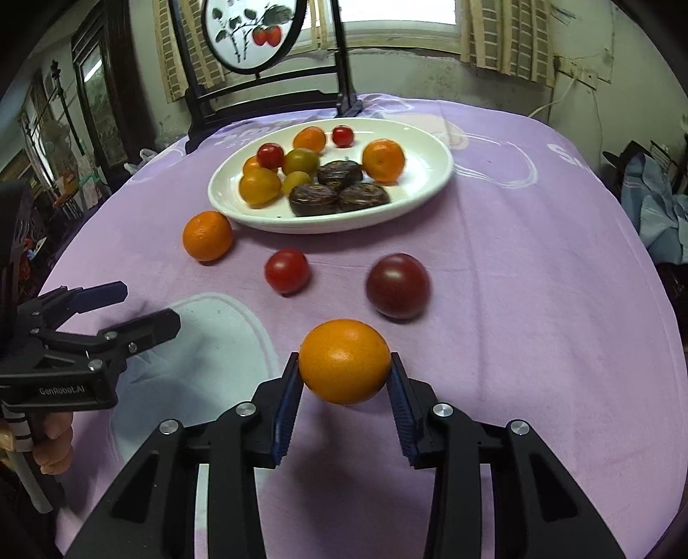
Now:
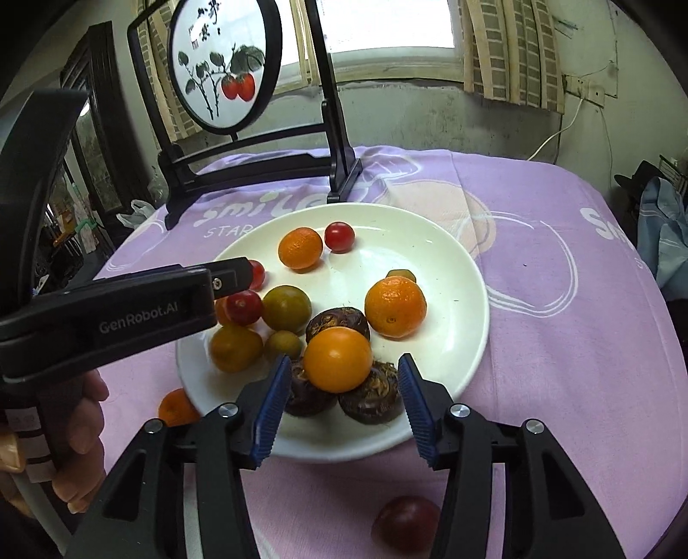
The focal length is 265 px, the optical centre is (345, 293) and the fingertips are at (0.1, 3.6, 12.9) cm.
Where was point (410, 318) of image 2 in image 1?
[394, 163]
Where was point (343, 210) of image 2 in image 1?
[346, 121]
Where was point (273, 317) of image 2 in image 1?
[291, 166]
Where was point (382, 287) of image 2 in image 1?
[373, 144]
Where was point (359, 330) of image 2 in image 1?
[356, 170]
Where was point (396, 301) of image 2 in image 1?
[383, 150]
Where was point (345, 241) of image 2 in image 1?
[347, 138]
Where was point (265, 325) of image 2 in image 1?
[283, 174]
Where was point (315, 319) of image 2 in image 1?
[323, 166]
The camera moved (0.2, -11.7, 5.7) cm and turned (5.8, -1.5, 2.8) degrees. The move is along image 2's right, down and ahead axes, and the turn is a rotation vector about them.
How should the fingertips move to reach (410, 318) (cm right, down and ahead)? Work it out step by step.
Same point in image 1: (394, 163)
Lens distortion: too large to triangulate
Depth by eye ≈ 17.3 cm
Right of the camera = (x - centre x) × depth / focal length = (410 - 345) × 17.3 / 265 = 4.2 cm
Down from the camera = (y - centre y) × depth / focal length = (318 - 293) × 17.3 / 265 = 1.6 cm
Offset = (right, down, depth) - fingertips = (4.2, 1.6, 17.3) - (0.1, 3.6, 12.9) = (4.1, -2.0, 4.4) cm
If I closed now, would that point be between the fingertips? no
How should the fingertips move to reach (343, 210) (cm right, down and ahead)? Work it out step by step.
Same point in image 1: (346, 121)
Lens distortion: too large to triangulate
Depth by eye ≈ 28.5 cm
Right of the camera ≈ -0.2 cm
Down from the camera ≈ -9.2 cm
Offset = (right, down, depth) - fingertips = (-0.2, -9.2, 28.5) - (0.1, 3.6, 12.9) = (-0.3, -12.8, 15.6) cm
If I closed now, would that point be between the fingertips? no
